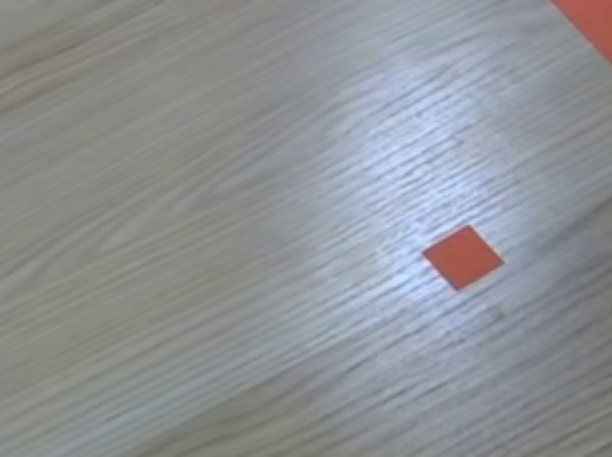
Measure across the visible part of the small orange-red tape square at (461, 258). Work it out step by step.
Actual size ≈ 1.9 cm
Endpoints: (439, 273), (485, 243)
Apparent size = √((485 − 439)² + (273 − 243)²) = 55 px
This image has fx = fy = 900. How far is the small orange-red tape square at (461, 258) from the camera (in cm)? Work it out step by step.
Depth = focal length × actual size ÷ apparent size = 900 × 1.9 ÷ 55 = 31.1 cm
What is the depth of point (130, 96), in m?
0.37
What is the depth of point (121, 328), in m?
0.33
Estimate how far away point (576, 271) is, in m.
0.31
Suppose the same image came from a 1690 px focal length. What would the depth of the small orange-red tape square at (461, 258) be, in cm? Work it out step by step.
Depth = focal length × actual size ÷ apparent size = 1690 × 1.9 ÷ 55 = 58.4 cm
